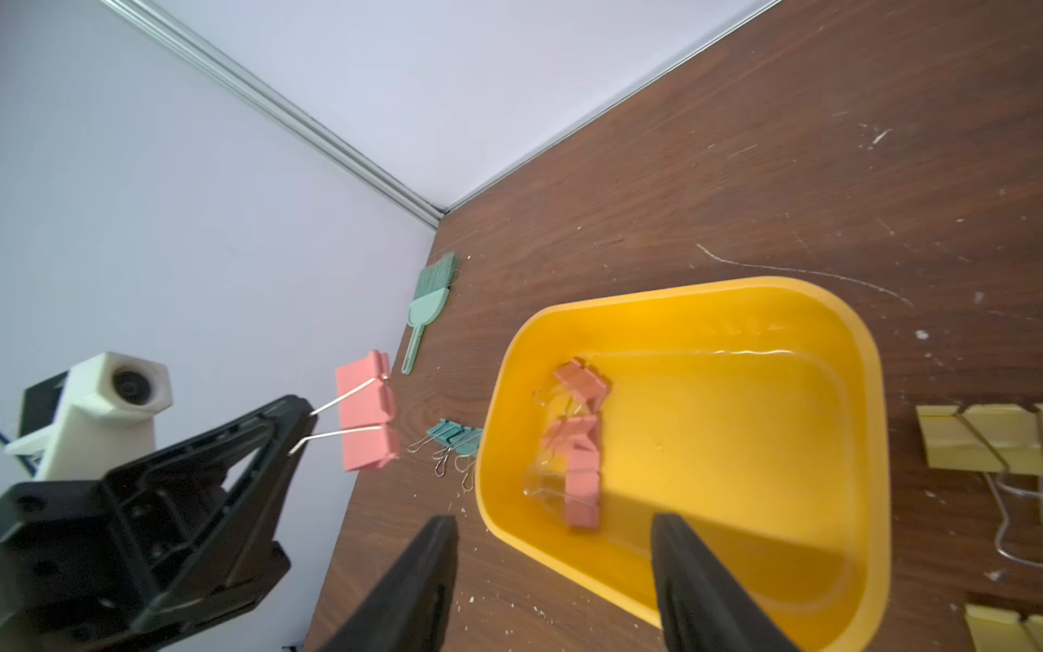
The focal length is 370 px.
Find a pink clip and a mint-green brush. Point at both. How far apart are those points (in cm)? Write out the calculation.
Pink clip: at (588, 388), depth ~ 31.6 cm
Mint-green brush: at (436, 277), depth ~ 64.8 cm
Offset across the image ~ 25.8 cm
Depth offset = 64.8 - 31.6 = 33.2 cm
Straight-line distance = sqrt(offset across the image**2 + depth offset**2) = sqrt(25.8**2 + 33.2**2) = 42.0 cm
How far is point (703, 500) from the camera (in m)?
0.232
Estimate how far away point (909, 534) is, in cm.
17.0
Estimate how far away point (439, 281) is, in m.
0.634
